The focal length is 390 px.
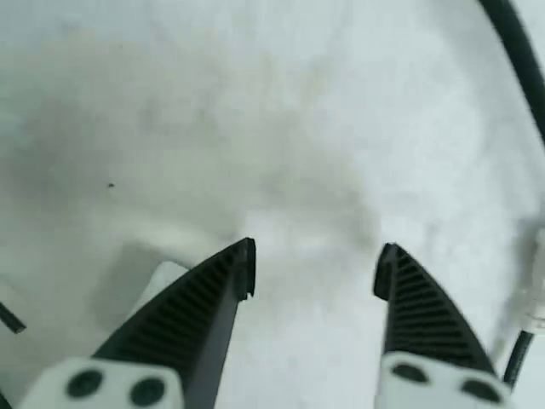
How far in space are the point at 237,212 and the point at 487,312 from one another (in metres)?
0.100

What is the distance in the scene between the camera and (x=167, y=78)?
0.112 meters

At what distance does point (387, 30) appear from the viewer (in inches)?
3.93

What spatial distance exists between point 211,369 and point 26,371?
0.133 m

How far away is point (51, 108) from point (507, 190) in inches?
5.60

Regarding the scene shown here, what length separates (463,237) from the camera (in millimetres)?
128

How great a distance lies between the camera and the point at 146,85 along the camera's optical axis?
0.114 meters

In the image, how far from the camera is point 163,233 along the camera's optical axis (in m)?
0.136

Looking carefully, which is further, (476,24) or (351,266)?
(351,266)

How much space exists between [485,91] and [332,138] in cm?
4.3

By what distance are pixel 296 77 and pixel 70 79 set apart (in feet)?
0.219

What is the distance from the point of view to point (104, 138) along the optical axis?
12.3cm

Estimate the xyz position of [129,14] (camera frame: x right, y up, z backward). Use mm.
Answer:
(-38, 50, -105)

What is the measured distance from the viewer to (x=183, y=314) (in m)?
0.096

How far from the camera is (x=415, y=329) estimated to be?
8.8 centimetres

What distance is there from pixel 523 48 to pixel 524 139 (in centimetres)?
3.1

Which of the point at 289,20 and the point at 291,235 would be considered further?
the point at 291,235

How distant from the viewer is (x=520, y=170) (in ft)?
0.380

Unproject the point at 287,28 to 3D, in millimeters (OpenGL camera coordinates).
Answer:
(5, 45, -102)

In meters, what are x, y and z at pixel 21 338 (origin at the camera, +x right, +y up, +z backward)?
(-0.106, -0.060, -0.167)

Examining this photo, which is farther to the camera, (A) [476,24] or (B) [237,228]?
(B) [237,228]
